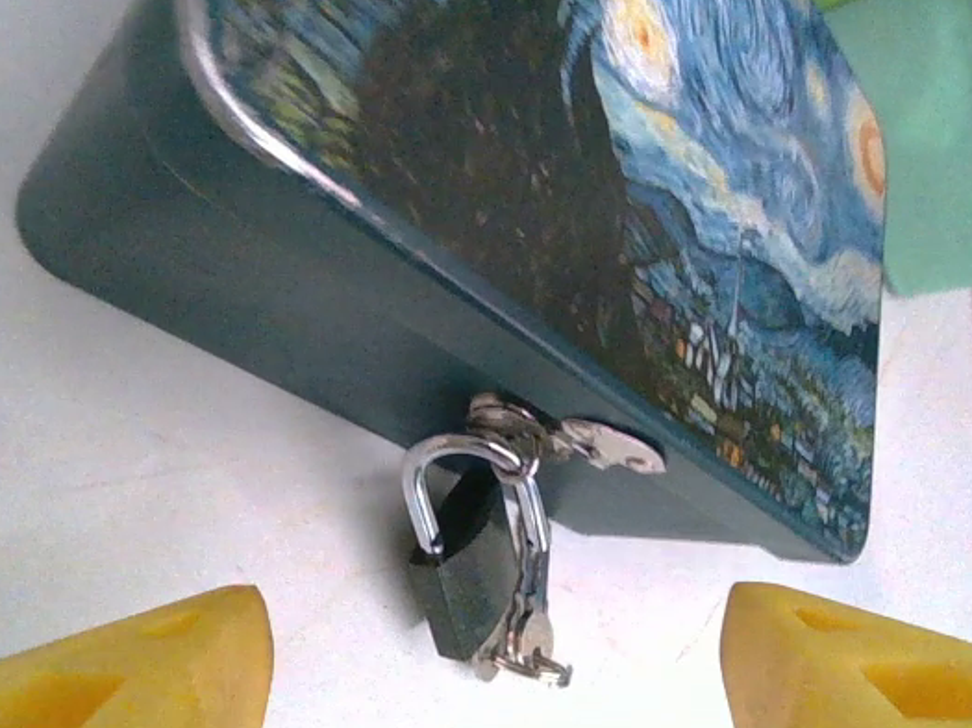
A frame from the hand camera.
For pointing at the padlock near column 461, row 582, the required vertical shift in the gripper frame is down.
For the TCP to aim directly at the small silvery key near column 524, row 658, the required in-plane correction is 7 millimeters to the right and 70 millimeters down.
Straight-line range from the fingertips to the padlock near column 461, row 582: 67 millimeters.
